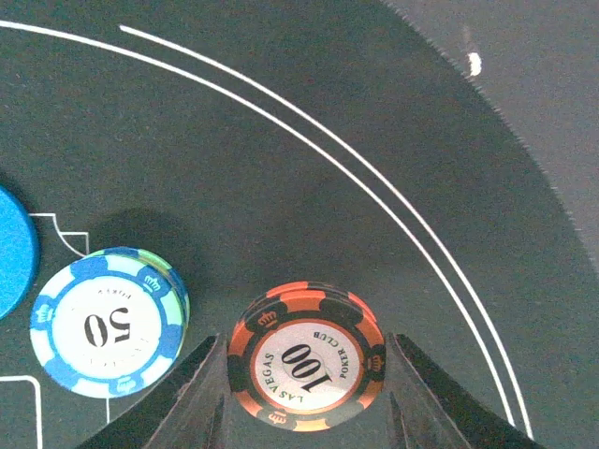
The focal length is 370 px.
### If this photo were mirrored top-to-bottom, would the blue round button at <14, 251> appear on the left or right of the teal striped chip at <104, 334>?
Left

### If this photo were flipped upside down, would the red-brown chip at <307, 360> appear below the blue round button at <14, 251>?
No

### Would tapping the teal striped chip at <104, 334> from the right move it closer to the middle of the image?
No

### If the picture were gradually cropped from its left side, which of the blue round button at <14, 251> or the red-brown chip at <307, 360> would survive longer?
The red-brown chip

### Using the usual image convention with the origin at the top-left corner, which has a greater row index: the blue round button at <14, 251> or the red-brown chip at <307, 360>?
The red-brown chip

